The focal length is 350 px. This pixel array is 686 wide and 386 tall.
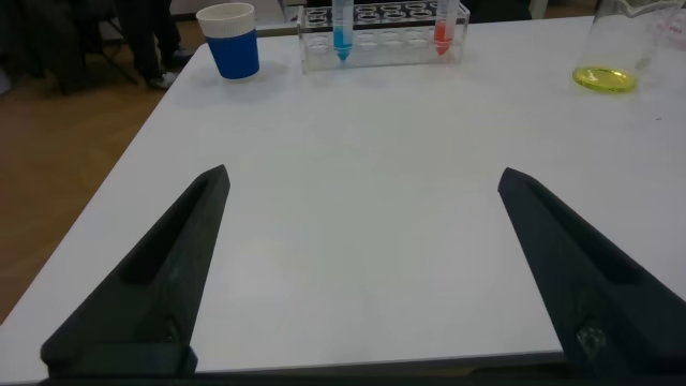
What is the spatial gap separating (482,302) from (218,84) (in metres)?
0.450

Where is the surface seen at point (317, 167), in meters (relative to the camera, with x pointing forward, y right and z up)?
(0.354, -0.019, 0.024)

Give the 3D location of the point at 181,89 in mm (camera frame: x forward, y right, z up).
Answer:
(500, -225, 148)

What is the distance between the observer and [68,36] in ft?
6.275

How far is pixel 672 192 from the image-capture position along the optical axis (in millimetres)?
304

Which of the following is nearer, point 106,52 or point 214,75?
point 214,75

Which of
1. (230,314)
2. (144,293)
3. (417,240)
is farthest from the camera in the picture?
(417,240)

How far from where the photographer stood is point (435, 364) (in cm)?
21.3

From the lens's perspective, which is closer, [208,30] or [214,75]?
[208,30]

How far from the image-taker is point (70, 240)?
300 millimetres

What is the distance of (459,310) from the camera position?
0.770ft

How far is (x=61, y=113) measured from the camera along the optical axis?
6.536 ft

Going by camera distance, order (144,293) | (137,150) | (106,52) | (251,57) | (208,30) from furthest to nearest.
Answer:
1. (106,52)
2. (251,57)
3. (208,30)
4. (137,150)
5. (144,293)

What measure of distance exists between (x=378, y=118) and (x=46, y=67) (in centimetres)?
246.9

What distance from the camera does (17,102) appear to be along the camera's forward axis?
2114 millimetres

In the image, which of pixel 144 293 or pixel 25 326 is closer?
pixel 144 293

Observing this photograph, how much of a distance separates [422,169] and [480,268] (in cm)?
11.9

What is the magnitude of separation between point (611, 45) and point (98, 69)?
2942 millimetres

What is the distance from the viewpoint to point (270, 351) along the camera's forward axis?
0.221 metres

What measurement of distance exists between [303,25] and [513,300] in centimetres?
43.6

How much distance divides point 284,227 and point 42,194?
5.511 ft

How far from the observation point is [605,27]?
0.395 metres

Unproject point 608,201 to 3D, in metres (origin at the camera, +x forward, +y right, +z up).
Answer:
(0.300, 0.238, -0.008)
